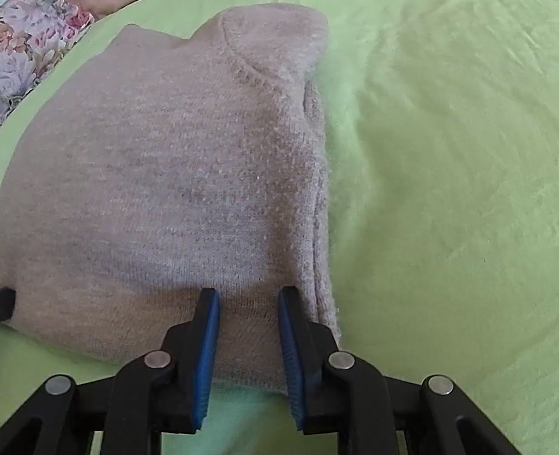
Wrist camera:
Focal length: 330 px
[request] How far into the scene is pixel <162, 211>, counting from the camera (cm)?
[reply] 13.1
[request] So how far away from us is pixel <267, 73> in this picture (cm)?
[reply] 14.6
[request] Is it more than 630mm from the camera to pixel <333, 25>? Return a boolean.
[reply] false
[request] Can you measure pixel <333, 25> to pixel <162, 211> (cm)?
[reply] 27.2
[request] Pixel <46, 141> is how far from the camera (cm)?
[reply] 16.2
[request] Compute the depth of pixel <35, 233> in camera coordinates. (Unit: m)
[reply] 0.148
